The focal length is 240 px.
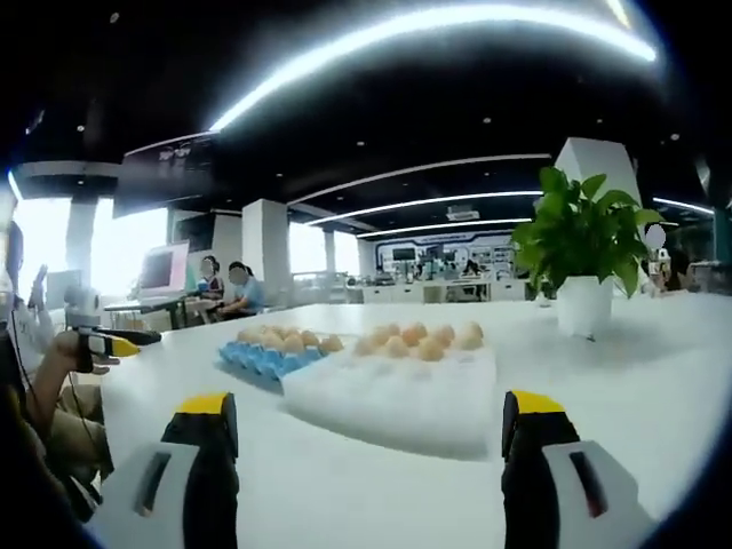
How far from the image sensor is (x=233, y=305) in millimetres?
2251

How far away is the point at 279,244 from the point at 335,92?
11.146 feet

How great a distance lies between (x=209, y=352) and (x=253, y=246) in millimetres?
4429

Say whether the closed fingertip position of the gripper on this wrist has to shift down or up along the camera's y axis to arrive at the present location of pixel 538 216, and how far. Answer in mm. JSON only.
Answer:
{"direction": "up", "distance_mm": 182}

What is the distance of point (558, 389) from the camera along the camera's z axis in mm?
213

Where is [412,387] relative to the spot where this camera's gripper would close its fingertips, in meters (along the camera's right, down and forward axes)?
(0.034, 0.054, 0.106)

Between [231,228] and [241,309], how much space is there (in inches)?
132.69

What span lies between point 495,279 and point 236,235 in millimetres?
5147

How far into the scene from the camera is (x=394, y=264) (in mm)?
5593

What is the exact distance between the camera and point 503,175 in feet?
12.121

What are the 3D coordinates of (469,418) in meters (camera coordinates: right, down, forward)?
(0.084, 0.113, 0.167)

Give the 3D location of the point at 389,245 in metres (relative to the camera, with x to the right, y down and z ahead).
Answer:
(0.482, -0.909, 5.749)

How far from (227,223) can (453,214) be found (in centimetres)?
520.0

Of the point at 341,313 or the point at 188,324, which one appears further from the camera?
the point at 188,324

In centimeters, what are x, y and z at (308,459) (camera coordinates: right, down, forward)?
(-5.4, 15.5, 16.6)

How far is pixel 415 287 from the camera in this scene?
2835 millimetres

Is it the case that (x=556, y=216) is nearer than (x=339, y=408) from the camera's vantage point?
No

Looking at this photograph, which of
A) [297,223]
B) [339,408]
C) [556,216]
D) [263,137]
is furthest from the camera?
[297,223]

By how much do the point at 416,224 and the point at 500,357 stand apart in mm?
5564

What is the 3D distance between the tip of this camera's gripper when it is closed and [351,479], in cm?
10.2

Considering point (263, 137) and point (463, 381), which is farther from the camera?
point (263, 137)

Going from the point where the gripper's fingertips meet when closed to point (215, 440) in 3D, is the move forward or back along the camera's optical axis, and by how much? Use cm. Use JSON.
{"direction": "back", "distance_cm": 6.5}

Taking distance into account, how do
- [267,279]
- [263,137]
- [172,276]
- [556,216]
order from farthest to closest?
[267,279] > [263,137] > [172,276] > [556,216]

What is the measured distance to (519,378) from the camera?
276 mm

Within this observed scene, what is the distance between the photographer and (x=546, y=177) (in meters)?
0.373

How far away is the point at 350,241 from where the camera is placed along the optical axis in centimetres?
585.2

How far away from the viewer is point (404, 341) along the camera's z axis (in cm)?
37.9
